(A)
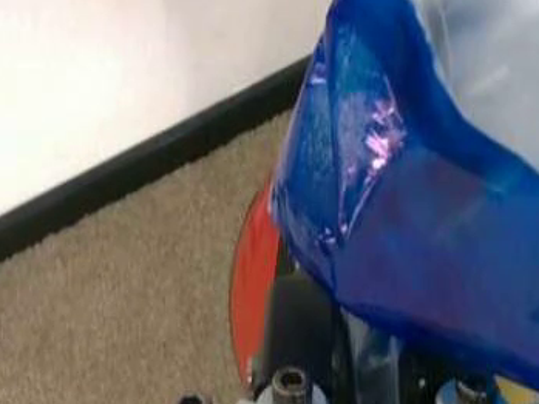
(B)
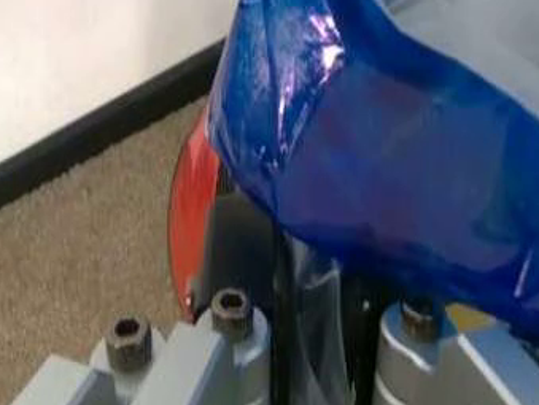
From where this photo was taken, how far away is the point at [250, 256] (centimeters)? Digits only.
10.4
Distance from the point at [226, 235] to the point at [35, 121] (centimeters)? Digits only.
43.9
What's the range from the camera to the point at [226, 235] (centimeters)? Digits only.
11.0
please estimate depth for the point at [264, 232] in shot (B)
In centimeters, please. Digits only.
10.9
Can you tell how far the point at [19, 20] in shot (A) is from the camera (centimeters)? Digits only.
38.8
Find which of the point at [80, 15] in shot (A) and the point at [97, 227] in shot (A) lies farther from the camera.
point at [97, 227] in shot (A)
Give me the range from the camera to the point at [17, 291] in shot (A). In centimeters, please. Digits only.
54.0
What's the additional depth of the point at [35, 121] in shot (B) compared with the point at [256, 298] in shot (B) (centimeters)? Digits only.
39.0
